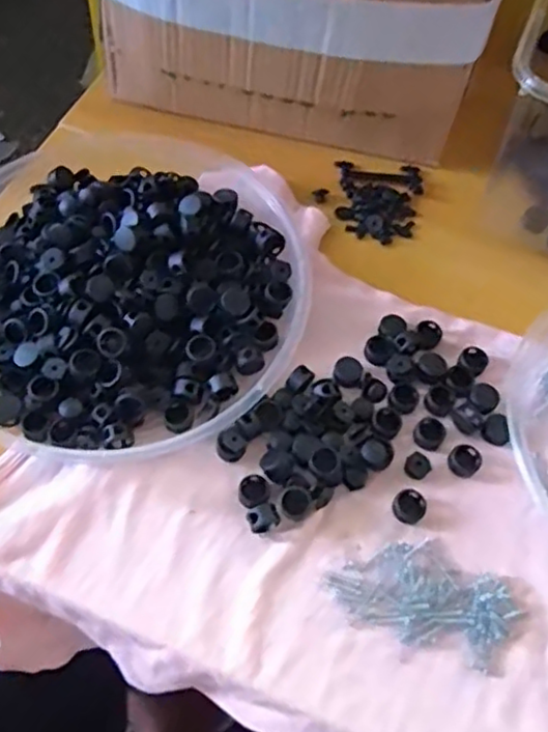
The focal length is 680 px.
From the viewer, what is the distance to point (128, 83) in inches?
20.08

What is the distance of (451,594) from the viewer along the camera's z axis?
366 millimetres

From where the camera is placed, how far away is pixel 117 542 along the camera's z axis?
366 millimetres

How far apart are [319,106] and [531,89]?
0.162m

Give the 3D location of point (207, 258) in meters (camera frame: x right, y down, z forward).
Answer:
(-0.041, -0.067, 0.418)

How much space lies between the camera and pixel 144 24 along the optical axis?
1.481ft

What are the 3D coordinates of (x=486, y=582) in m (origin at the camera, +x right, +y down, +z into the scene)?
(0.110, 0.111, 0.370)

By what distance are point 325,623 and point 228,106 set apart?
1.171 ft

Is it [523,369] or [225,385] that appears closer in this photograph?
[225,385]

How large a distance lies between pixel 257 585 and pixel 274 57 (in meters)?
0.329

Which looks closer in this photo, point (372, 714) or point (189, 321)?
point (372, 714)

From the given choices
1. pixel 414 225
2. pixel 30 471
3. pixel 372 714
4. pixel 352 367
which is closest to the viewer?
pixel 372 714

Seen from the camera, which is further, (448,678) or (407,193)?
(407,193)

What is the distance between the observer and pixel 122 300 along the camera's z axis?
39.4 cm

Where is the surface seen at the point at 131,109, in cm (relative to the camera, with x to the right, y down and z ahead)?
(-11.5, -20.6, 52.6)

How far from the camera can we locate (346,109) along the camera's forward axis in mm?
476

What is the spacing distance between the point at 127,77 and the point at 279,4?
15.5cm

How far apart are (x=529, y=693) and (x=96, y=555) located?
0.224 metres

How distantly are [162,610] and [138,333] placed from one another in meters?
0.149

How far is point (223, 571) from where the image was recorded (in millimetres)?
364

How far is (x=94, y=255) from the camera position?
0.410 meters

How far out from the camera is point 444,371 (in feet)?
1.373

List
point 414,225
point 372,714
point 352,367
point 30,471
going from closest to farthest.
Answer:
point 372,714 → point 30,471 → point 352,367 → point 414,225
